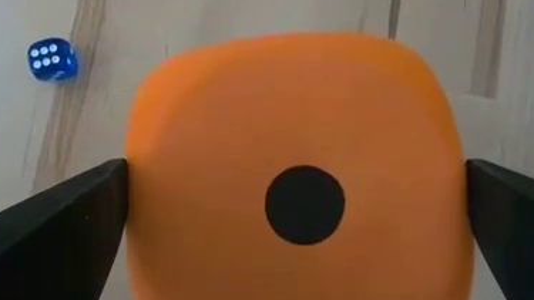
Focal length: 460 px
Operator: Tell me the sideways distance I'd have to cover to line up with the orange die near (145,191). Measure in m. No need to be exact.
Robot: left: 0.03 m
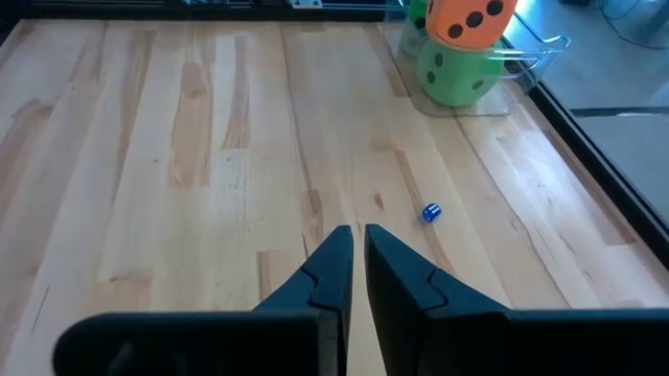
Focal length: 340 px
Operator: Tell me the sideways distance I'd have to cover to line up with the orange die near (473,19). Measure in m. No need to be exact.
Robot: right: 0.14 m
